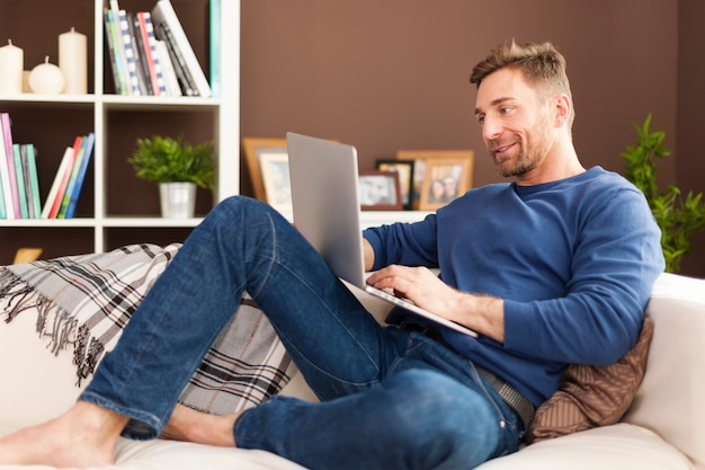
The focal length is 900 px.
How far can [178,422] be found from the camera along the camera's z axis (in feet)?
5.39

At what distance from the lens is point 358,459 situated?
4.36ft

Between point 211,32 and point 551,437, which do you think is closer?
point 551,437

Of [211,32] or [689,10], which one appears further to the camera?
[689,10]

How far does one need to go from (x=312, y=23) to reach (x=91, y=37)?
31.1 inches

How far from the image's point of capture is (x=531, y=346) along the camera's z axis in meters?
1.59

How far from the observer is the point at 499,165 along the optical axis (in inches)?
77.8

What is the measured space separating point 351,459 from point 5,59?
2076mm

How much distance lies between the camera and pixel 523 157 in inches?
76.4

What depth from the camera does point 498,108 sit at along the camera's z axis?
197cm

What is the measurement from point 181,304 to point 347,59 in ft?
6.61

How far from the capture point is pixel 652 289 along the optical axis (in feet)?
5.63

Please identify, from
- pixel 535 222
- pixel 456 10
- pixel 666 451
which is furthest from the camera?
pixel 456 10

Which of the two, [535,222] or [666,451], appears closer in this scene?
[666,451]

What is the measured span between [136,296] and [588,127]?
2231 mm

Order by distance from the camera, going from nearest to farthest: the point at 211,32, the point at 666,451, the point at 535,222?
the point at 666,451
the point at 535,222
the point at 211,32

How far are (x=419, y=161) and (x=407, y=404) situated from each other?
2.12m

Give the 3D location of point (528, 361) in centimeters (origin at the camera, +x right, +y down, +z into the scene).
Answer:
(32, 23, 165)

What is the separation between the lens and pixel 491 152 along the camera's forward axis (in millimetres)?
1986

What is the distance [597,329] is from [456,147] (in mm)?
1979

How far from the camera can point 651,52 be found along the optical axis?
3.55 meters

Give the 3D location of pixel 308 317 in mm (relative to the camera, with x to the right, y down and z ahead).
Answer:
(-83, 153, 1674)

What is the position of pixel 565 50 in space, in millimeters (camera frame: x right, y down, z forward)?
(833, -721, 3514)
